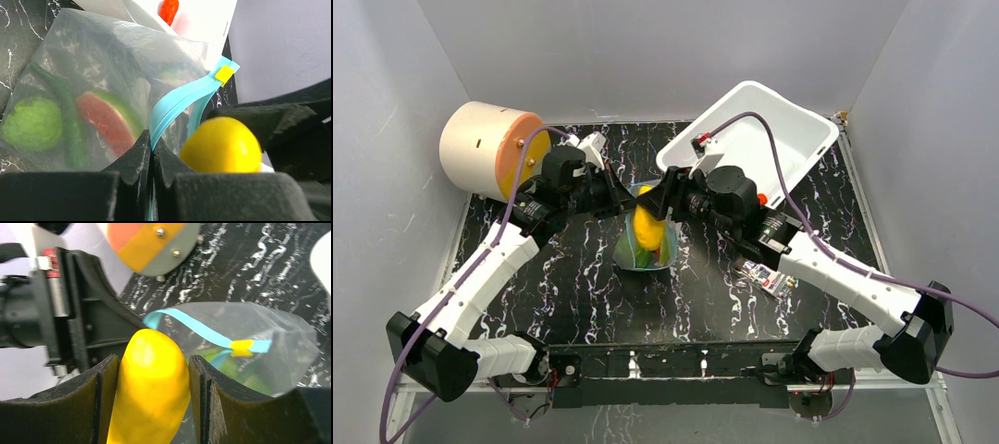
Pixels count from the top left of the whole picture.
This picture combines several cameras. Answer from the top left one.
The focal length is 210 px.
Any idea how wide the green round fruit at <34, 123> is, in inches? 3.2
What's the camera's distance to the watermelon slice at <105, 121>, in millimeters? 284
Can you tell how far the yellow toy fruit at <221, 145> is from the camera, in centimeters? 11.1
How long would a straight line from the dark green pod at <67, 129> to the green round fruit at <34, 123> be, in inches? 1.8
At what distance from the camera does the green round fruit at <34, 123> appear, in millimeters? 291
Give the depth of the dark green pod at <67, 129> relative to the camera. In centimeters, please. 30.3
